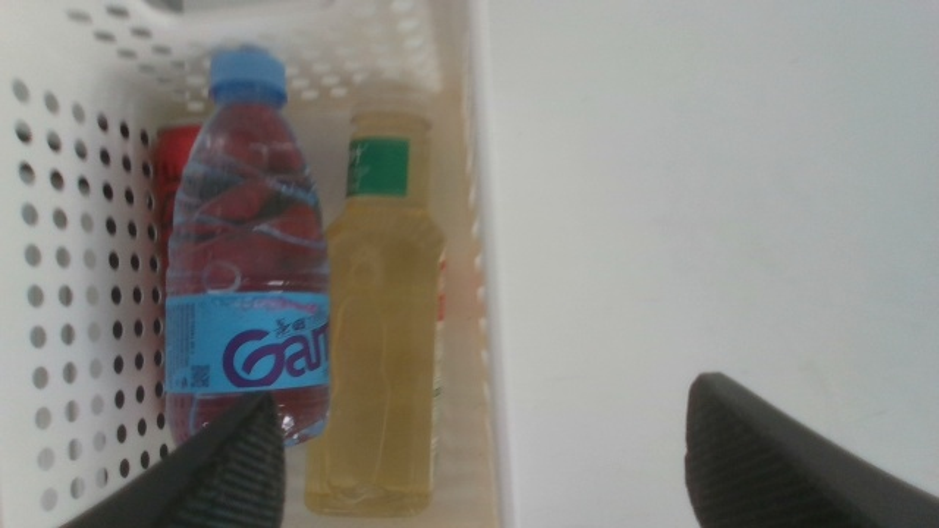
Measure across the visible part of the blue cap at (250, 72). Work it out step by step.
Real size ≈ 3.0 cm
Opposite edges: (210, 69), (284, 76)
Size in pixels = √((284 - 210)² + (76 - 69)²) = 74 px
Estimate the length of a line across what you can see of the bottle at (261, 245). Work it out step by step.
Real size ≈ 5.9 cm
Opposite edges: (169, 245), (324, 245)
Size in pixels = 324 - 169 = 155 px
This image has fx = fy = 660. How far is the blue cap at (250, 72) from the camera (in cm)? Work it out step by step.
Depth = focal length · real size / size in pixels = 660 · 3.0 / 74 = 26.8 cm
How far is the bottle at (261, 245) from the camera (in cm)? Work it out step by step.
Depth = focal length · real size / size in pixels = 660 · 5.9 / 155 = 25.1 cm
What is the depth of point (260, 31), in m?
0.28
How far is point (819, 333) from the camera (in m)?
0.35
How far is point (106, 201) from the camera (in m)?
0.30
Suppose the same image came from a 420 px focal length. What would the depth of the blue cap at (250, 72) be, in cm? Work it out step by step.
Depth = focal length · real size / size in pixels = 420 · 3.0 / 74 = 17.0 cm
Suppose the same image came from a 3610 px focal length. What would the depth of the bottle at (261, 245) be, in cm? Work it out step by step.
Depth = focal length · real size / size in pixels = 3610 · 5.9 / 155 = 137.4 cm
